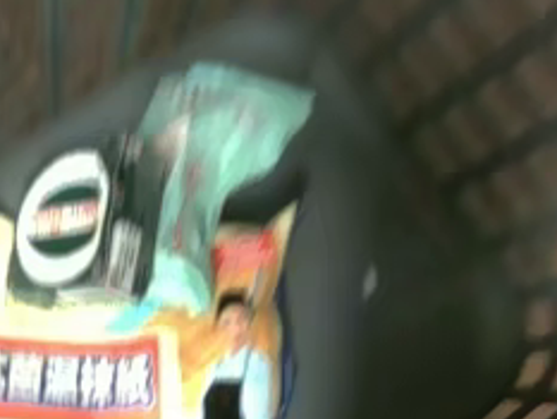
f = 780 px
The estimated depth of the point at (x=44, y=190) from the camera is 0.319 metres.
From the camera's viewpoint, the farther of the point at (x=53, y=360) and the point at (x=522, y=130) is the point at (x=522, y=130).
The photo places the point at (x=302, y=374) at a depth of 0.373 metres.
The camera depth at the point at (x=517, y=199) is 0.381 metres.
Of the point at (x=39, y=377) and the point at (x=517, y=324), nearest the camera position is the point at (x=39, y=377).
distance from the point at (x=302, y=374) to the point at (x=39, y=377) is roughly 0.129 metres
